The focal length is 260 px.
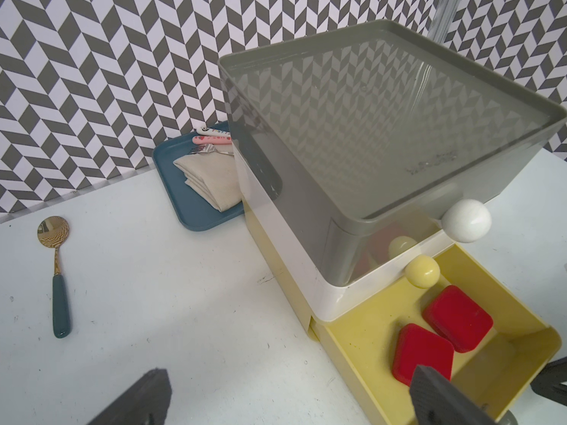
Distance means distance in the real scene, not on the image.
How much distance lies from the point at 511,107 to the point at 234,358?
1.121 ft

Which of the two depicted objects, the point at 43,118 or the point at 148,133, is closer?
the point at 43,118

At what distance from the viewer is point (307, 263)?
211mm

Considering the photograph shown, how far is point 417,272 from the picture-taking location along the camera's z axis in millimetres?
239

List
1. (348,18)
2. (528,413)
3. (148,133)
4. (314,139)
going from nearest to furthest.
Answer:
1. (314,139)
2. (528,413)
3. (148,133)
4. (348,18)

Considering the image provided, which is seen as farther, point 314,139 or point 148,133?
point 148,133

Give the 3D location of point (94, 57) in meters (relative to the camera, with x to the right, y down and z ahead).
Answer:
(-0.264, -0.201, 0.360)

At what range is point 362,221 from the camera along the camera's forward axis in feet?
0.446

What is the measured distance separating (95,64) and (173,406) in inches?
16.92

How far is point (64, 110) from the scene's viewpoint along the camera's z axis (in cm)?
37.6

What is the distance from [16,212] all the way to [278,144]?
1.701 feet

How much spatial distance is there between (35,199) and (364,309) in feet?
1.818

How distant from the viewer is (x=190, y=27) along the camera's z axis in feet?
1.318

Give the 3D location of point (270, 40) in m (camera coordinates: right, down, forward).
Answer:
(-0.024, -0.290, 0.478)

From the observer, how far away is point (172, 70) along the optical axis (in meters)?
0.422

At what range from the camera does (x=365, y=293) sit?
23.6 centimetres

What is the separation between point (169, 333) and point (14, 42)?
0.381m

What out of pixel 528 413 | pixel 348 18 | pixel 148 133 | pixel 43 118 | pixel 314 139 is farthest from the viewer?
pixel 348 18

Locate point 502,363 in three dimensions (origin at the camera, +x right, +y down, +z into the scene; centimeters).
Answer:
(25.1, 16.2, 29.1)

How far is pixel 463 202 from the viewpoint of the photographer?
0.186 meters

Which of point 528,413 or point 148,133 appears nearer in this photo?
point 528,413

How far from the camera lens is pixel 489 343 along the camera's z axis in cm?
30.6

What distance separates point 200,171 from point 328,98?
26.8 centimetres
